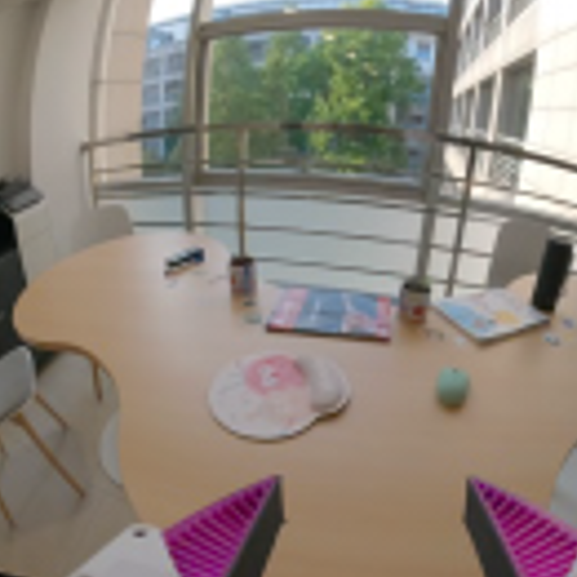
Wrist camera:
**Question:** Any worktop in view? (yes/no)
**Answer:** yes

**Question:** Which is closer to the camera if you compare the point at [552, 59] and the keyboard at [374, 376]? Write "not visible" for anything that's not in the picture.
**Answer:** not visible

